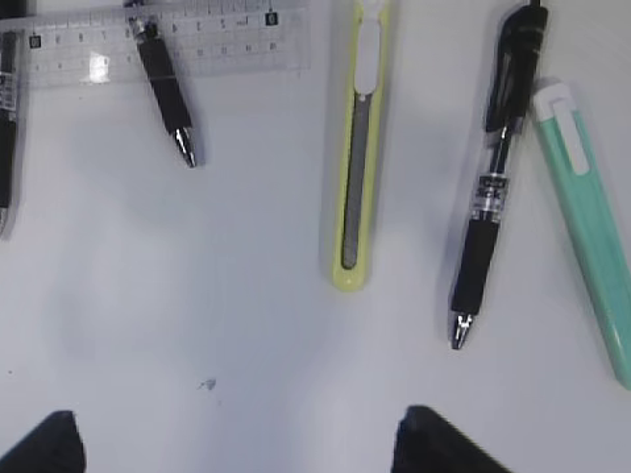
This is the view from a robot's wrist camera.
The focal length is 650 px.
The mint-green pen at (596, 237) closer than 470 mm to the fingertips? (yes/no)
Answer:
yes
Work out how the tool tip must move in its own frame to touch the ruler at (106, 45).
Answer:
left: 49 mm, up: 54 mm, forward: 193 mm
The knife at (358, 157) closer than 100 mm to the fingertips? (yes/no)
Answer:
no
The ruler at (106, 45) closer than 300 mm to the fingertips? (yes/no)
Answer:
yes
